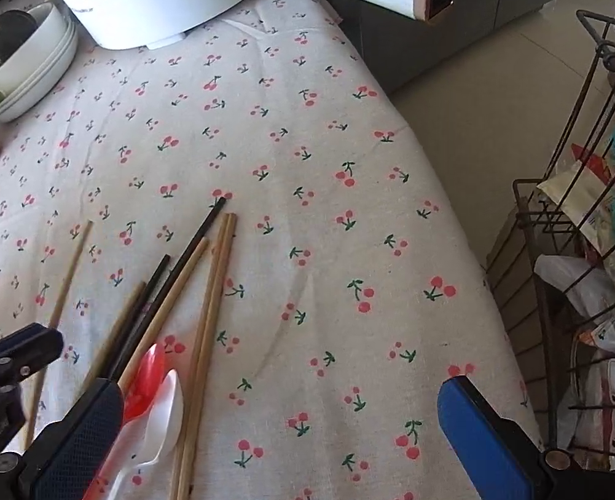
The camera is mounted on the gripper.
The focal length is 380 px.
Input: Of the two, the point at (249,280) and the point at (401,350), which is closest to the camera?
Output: The point at (401,350).
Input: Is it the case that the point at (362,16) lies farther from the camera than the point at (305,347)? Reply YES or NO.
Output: YES.
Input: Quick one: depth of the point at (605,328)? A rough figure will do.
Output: 17 cm.
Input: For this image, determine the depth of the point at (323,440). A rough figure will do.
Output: 17 cm.
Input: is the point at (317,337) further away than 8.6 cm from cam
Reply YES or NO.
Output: YES.
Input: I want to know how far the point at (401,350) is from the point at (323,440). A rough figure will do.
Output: 6 cm.
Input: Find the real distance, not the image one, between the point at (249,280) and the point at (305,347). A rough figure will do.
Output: 5 cm.
